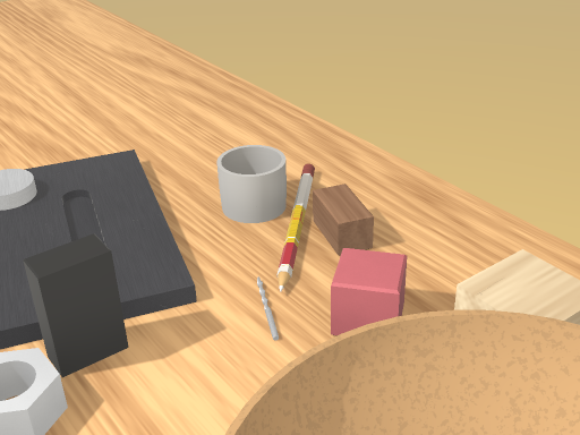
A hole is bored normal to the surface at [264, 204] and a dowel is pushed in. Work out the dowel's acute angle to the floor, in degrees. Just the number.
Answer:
2
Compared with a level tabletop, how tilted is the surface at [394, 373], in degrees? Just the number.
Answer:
55
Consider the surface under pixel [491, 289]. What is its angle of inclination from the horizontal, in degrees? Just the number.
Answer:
0
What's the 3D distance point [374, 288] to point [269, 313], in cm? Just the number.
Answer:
6
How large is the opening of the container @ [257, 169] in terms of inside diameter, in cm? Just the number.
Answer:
4
